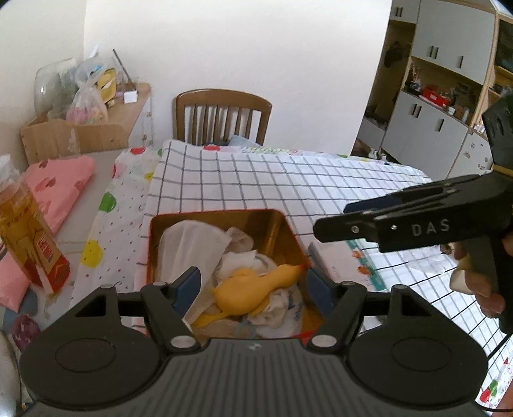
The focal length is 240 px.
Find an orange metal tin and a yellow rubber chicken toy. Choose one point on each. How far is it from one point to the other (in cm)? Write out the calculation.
Orange metal tin: pixel (281, 225), depth ~ 33.6 cm
Yellow rubber chicken toy: pixel (253, 290), depth ~ 24.7 cm
Gap in the image plane ~ 7.7 cm
Depth gap = 33.6 - 24.7 = 8.9 cm
Total distance = sqrt(gap in the image plane**2 + depth gap**2) = sqrt(7.7**2 + 8.9**2) = 11.8 cm
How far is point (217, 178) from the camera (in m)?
0.479
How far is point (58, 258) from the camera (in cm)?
23.3
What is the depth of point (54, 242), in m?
0.225
